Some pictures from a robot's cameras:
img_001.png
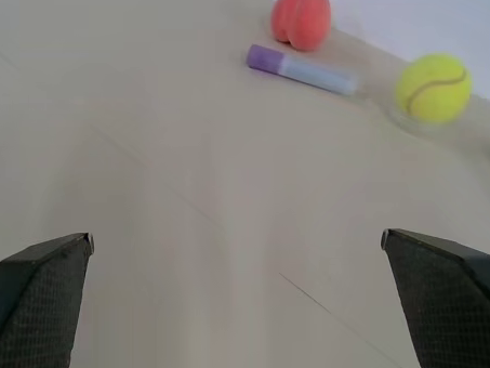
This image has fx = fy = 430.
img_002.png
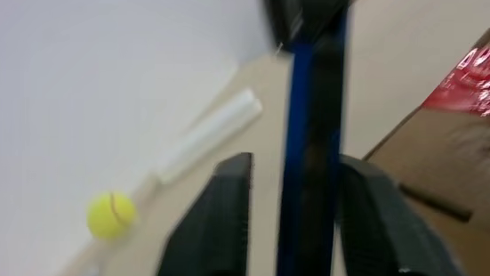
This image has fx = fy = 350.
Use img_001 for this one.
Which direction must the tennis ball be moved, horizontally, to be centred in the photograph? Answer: left
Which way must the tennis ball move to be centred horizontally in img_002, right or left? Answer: right
